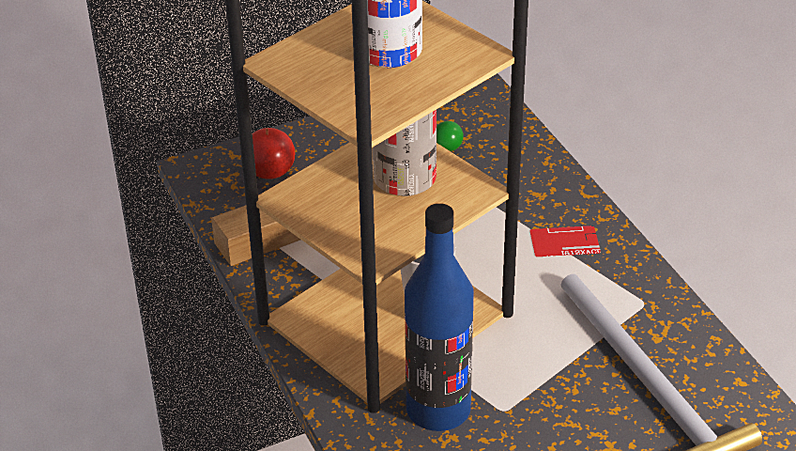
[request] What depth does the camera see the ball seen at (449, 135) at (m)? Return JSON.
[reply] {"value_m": 2.16}
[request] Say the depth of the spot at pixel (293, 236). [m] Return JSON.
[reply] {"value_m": 2.04}
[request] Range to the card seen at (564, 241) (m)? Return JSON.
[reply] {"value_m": 2.04}
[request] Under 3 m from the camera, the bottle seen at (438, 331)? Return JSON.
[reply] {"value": true}
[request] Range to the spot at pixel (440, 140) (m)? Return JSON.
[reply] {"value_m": 2.16}
